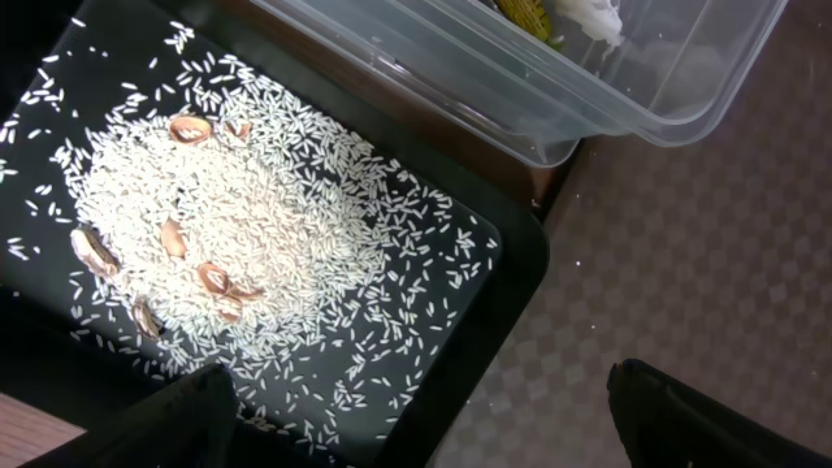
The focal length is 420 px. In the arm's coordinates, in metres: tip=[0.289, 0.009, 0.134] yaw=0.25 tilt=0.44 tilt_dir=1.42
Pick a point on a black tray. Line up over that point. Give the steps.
Black tray: at (102, 390)
Going straight down, the gripper lands at: (372, 282)
Gap right in the picture ≈ -0.135 m
Gap up in the picture ≈ -0.050 m
Picture right, in the arm's axes = (cos(yaw), sin(yaw)) = (cos(0.25), sin(0.25)) = (0.969, 0.247)
Picture up, in the arm's axes = (-sin(yaw), cos(yaw)) = (-0.247, 0.969)
Move = gap right * picture right + gap up * picture up = -0.135 * (0.969, 0.247) + (-0.050) * (-0.247, 0.969) = (-0.118, -0.082) m
Target = tip + move = (0.289, 0.009) + (-0.118, -0.082) = (0.171, -0.073) m
Length of the move = sqrt((-0.118)^2 + (-0.082)^2) = 0.144 m
Lined up to begin with (within 0.02 m)? 0.144 >= 0.02, so no
